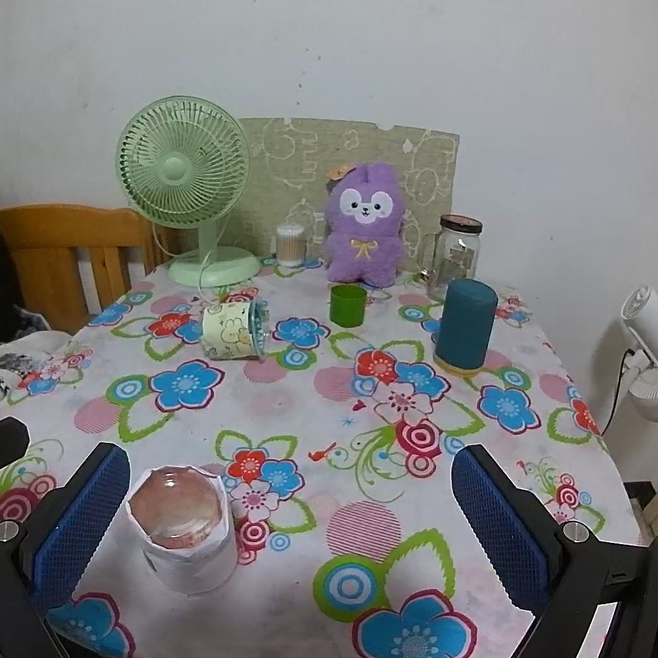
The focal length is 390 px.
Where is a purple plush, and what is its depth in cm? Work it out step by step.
Position in the image: (364, 210)
Endpoints: (328, 224), (400, 224)
Apparent span = 400 - 328 = 72 px
Actual span ≈ 12.6 cm
Distance from the camera = focal length × actual span / apparent span = 390 × 12.6 / 72 = 68.2 cm
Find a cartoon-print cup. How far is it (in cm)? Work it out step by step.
Position in the image: (231, 327)
Endpoints: (230, 302), (235, 358)
Apparent span = √((235 - 230)² + (358 - 302)²) = 56 px
Actual span ≈ 6.5 cm
Distance from the camera = focal length × actual span / apparent span = 390 × 6.5 / 56 = 45.3 cm
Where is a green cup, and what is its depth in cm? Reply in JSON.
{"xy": [347, 307], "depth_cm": 52.6}
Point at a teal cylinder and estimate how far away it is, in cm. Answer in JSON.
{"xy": [470, 301], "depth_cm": 40.0}
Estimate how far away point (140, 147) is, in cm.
51.6
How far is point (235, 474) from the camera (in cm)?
31.9
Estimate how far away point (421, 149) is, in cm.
62.8
